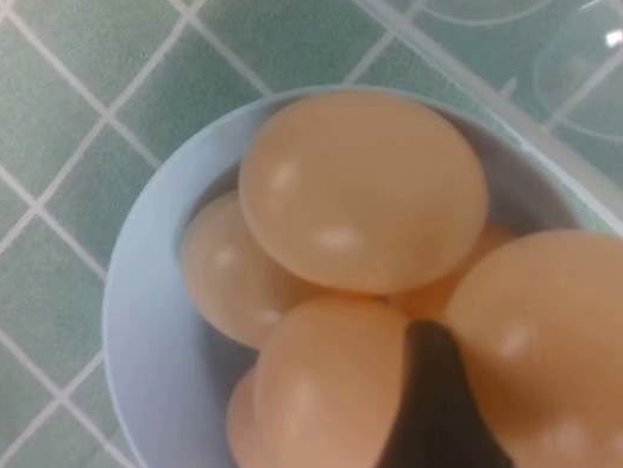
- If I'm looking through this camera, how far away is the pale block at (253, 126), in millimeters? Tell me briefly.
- I can't find the pale block in this picture.
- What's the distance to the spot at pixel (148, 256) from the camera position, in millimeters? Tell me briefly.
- The camera is separated from the spot at pixel (148, 256) by 179 millimeters.
